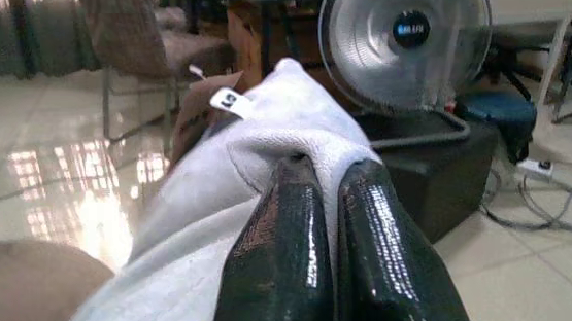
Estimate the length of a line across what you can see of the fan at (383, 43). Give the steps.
True size ≈ 44.2 cm
Opposite edges: (321, 51), (490, 31)
Size in pixels = sqrt((490 - 321)^2 + (51 - 31)^2) = 170 px
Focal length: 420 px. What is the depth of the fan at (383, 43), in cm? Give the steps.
Distance = focal length * true size / size in pixels = 420 * 44.2 / 170 = 109.2 cm
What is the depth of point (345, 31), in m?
1.09
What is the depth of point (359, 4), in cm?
107.8
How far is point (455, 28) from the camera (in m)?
1.09
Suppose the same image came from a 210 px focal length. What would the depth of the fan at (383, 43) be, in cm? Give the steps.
Distance = focal length * true size / size in pixels = 210 * 44.2 / 170 = 54.6 cm
